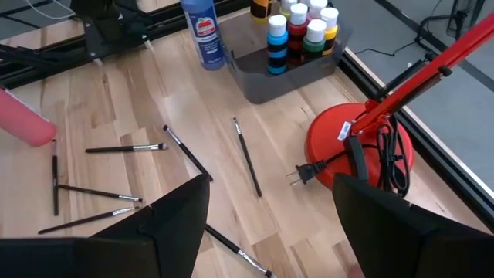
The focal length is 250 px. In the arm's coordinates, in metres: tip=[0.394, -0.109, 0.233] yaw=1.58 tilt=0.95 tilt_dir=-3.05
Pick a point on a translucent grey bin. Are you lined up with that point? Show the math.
Translucent grey bin: pixel (263, 86)
Where the gripper would land if lowered vertically: (284, 261)
Gap right in the picture ≈ -0.015 m
Gap up in the picture ≈ 0.246 m
Picture right, in the arm's axes = (cos(yaw), sin(yaw)) = (cos(1.58), sin(1.58)) = (-0.009, 1.000)
Picture up, in the arm's axes = (-sin(yaw), cos(yaw)) = (-1.000, -0.009)
Move = gap right × picture right + gap up × picture up = -0.015 × (-0.009, 1.000) + 0.246 × (-1.000, -0.009) = (-0.246, -0.017) m
New position = tip + move = (0.394, -0.109) + (-0.246, -0.017) = (0.148, -0.126) m
Distance to move = √((-0.246)² + (-0.017)²) = 0.247 m
Lined up (within 0.02 m)? 0.247 ≥ 0.02, so no
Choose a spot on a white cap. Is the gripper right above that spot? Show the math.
White cap: pixel (296, 15)
Where the gripper would land if lowered vertically: (284, 261)
Gap right in the picture ≈ 0.044 m
Gap up in the picture ≈ 0.333 m
Picture right, in the arm's axes = (cos(yaw), sin(yaw)) = (cos(1.58), sin(1.58)) = (-0.009, 1.000)
Picture up, in the arm's axes = (-sin(yaw), cos(yaw)) = (-1.000, -0.009)
Move = gap right × picture right + gap up × picture up = 0.044 × (-0.009, 1.000) + 0.333 × (-1.000, -0.009) = (-0.333, 0.041) m
New position = tip + move = (0.394, -0.109) + (-0.333, 0.041) = (0.061, -0.068) m
Distance to move = √((-0.333)² + 0.041²) = 0.336 m
Lined up (within 0.02 m)? 0.336 ≥ 0.02, so no
